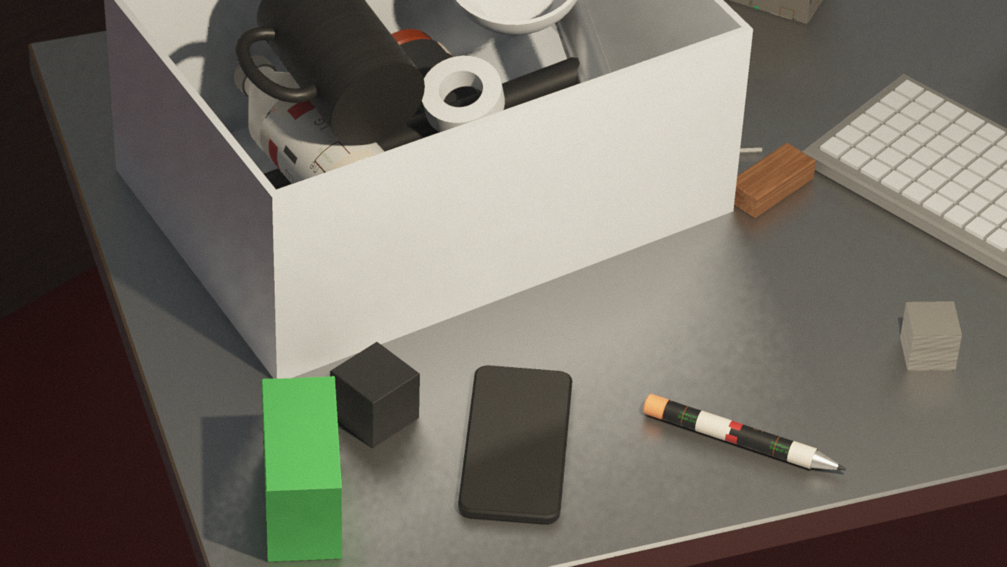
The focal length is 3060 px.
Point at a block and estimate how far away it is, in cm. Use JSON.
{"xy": [772, 179], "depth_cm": 226.9}
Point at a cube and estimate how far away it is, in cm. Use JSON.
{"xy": [931, 336], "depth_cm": 212.9}
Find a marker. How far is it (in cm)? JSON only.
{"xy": [738, 433], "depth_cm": 208.1}
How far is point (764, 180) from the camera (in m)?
2.267
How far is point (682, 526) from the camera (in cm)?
203.3
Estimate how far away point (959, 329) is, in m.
2.133
